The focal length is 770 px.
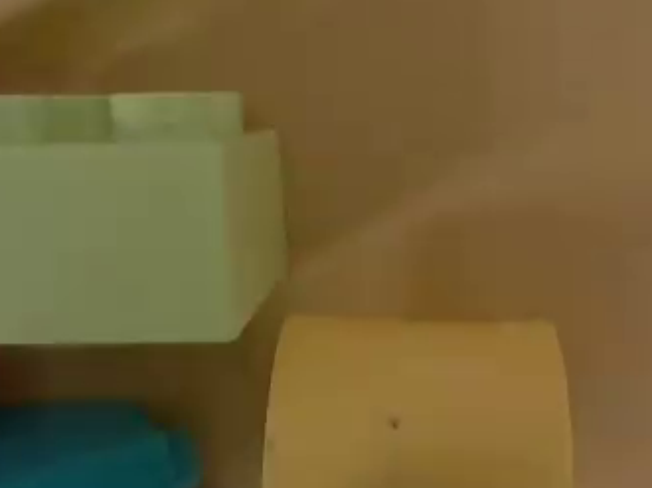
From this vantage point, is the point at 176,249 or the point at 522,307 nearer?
the point at 176,249

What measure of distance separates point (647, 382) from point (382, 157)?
0.050m

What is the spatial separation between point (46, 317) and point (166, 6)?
0.151 ft

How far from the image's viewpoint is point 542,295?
10.7 cm

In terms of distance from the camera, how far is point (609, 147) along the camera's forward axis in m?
0.102

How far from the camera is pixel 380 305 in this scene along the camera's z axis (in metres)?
0.110

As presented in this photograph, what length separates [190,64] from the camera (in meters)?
0.107

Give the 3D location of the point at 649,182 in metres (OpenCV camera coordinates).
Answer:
(0.044, -0.008, 0.102)

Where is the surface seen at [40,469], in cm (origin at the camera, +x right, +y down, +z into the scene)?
(-3.6, 2.8, 9.9)

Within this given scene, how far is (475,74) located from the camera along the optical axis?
0.336 ft

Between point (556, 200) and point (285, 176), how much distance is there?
3.7 cm

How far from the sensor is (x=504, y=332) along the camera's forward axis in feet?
0.289

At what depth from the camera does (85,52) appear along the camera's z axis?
108 mm

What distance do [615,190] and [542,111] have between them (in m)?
0.015

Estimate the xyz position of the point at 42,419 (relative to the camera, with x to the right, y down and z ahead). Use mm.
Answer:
(-40, 25, 112)

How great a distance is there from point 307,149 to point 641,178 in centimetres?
4.6

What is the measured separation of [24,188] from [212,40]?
37mm

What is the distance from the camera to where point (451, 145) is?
105mm

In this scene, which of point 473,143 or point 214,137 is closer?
point 214,137

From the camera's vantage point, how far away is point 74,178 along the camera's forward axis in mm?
78

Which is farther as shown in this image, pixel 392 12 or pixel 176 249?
pixel 392 12
